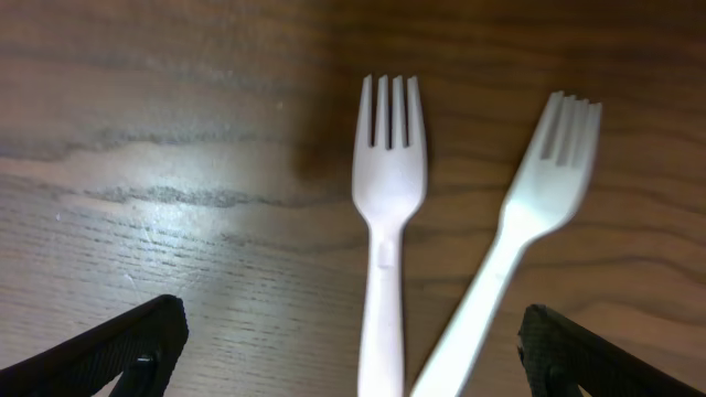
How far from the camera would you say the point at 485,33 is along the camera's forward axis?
120mm

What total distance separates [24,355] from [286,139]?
0.558ft

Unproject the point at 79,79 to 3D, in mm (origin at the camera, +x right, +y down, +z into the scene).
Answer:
(-94, -41, 124)

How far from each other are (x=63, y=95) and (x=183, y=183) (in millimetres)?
50

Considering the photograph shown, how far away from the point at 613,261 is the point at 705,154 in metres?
0.053

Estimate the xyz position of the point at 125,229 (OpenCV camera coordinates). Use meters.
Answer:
(-0.093, 0.014, 0.146)

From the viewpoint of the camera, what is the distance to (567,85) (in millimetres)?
127

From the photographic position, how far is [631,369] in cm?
6.3

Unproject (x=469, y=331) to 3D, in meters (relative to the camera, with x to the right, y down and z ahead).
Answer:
(0.056, 0.063, 0.166)

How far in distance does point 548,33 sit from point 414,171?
65 millimetres

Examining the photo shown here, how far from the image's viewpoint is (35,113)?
12.8 cm

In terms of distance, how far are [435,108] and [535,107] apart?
37 mm

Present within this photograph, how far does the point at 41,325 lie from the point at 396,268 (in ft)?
0.547

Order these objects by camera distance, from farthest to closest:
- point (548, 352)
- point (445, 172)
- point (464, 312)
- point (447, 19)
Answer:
point (464, 312), point (445, 172), point (447, 19), point (548, 352)

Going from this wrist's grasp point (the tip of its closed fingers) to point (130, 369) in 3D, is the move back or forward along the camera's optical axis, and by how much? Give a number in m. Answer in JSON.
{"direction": "back", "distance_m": 0.018}

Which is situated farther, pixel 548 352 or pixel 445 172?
pixel 445 172

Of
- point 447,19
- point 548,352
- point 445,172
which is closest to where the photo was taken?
point 548,352

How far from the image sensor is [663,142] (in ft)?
0.445

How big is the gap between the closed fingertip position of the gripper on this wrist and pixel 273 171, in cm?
6.9

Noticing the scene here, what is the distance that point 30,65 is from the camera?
122mm

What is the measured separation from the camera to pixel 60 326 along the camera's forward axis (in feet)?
0.543

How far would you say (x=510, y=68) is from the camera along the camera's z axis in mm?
125

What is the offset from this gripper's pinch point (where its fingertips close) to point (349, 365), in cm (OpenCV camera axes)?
(0.0, 4.9, 8.2)

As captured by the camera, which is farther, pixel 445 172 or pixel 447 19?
pixel 445 172

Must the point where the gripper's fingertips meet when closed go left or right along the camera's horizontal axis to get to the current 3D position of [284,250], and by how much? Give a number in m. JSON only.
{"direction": "left", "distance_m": 0.028}

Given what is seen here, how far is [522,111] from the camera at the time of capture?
0.130 metres

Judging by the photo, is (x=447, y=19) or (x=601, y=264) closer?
(x=447, y=19)
